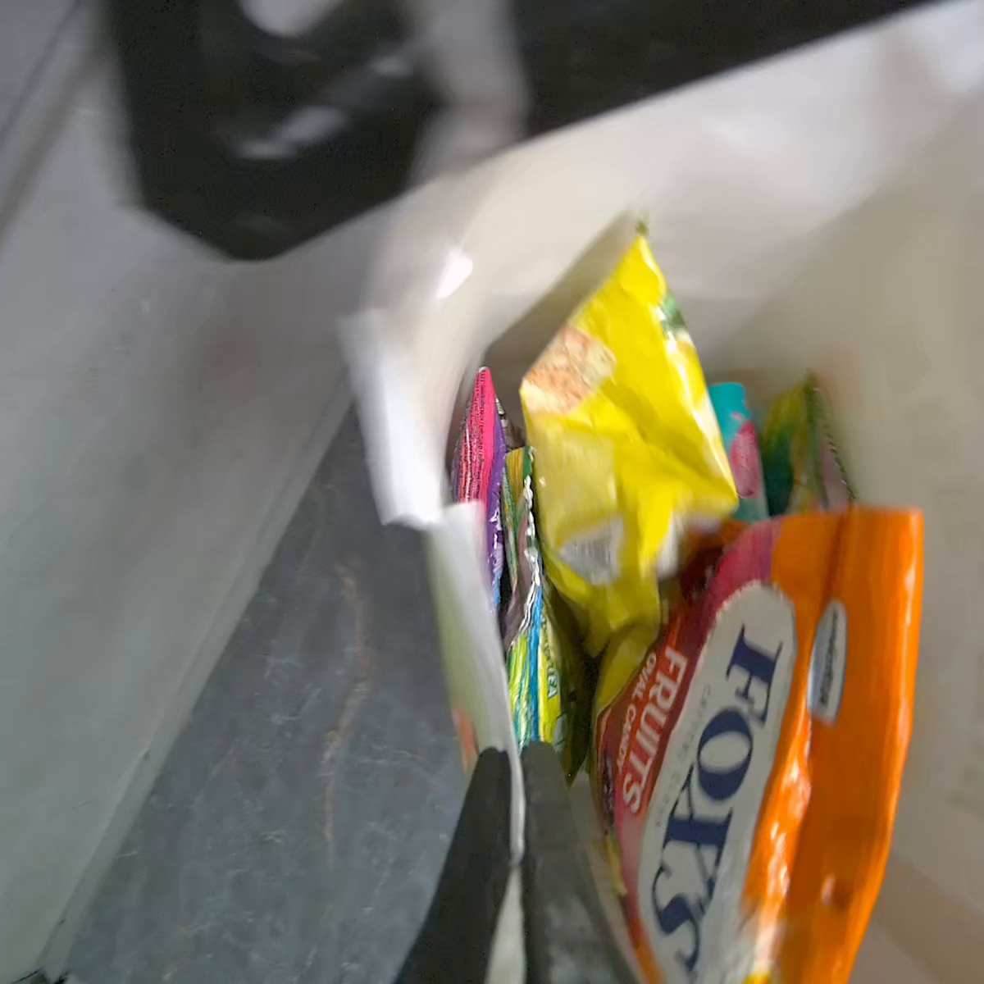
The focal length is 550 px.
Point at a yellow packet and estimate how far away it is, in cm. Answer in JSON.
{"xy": [619, 415], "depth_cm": 15.8}
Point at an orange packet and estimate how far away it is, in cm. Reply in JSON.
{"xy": [750, 740], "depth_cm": 11.8}
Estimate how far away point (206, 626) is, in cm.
42.4
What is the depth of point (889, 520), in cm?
10.6
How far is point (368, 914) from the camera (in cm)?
34.7
